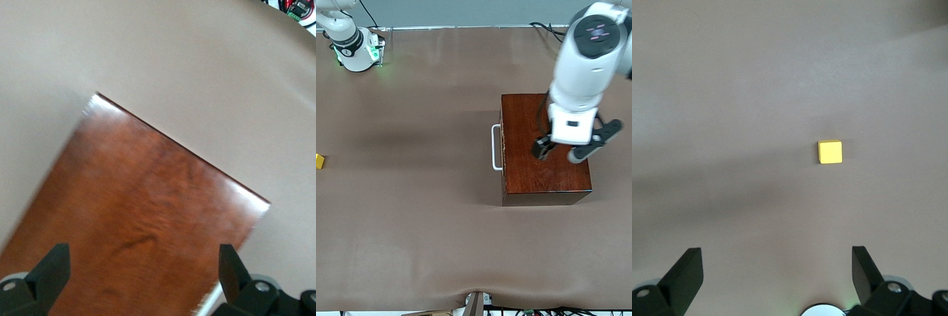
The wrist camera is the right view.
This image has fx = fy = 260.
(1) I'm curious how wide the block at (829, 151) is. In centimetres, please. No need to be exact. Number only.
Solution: 6
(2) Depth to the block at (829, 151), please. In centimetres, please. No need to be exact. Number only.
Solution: 59
